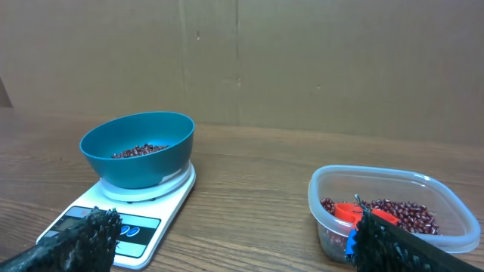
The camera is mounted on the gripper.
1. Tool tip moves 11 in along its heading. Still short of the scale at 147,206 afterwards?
no
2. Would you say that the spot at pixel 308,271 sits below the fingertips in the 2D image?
Yes.
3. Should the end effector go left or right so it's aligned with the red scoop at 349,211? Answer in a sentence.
That's right.
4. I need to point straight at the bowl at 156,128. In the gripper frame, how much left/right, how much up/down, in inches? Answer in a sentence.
The in-plane displacement from the gripper axis to the bowl at 156,128 amounts to 6.2 in to the left and 4.2 in down.
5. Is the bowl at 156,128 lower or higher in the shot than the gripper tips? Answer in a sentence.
The bowl at 156,128 is higher in the shot.
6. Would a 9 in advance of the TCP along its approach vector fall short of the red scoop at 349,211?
no
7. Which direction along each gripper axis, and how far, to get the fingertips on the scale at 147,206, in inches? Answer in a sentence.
The fingertips will meet the scale at 147,206 after a gripper-frame move of 5.1 in to the left, 6.4 in down and 7.7 in forward.
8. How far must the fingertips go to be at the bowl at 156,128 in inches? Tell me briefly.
15.6 in away.
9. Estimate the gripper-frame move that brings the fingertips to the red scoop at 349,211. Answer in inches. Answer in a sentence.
Shift 4.8 in to the right, 4.9 in down and 5.7 in forward.
